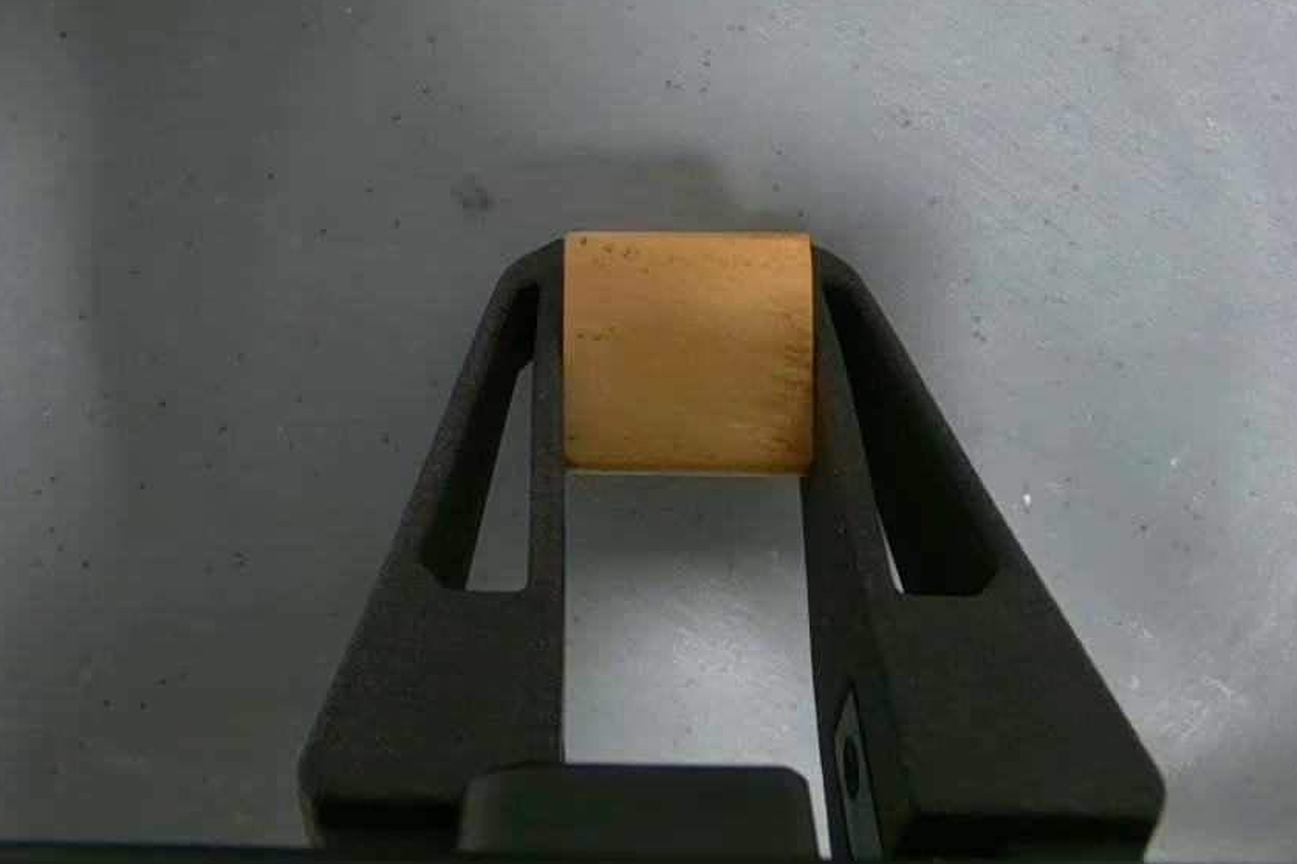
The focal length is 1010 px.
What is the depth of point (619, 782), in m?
0.066
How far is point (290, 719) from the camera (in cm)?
13.8
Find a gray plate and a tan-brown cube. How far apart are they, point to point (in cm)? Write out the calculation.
Gray plate: pixel (126, 223), depth ≈ 13.2 cm
Tan-brown cube: pixel (687, 350), depth ≈ 11.9 cm
Difference in the image plane ≈ 7.4 cm
Depth difference = 13.2 − 11.9 = 1.3 cm
Total distance = √(difference in the image plane² + depth difference²) = √(7.4² + 1.3²) = 7.5 cm
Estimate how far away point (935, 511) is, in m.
0.101
